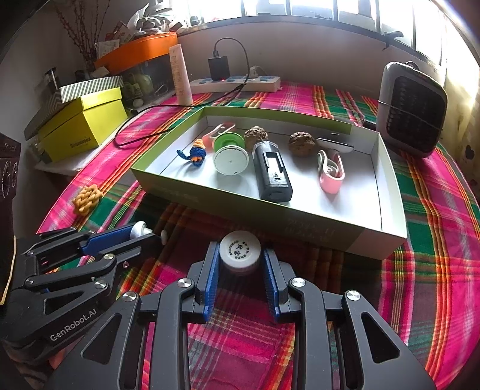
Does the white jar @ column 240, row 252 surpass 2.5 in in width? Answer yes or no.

no

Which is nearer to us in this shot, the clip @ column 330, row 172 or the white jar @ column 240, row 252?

That's the white jar.

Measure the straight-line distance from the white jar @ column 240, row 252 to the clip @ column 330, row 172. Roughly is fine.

Straight line: 5 in.

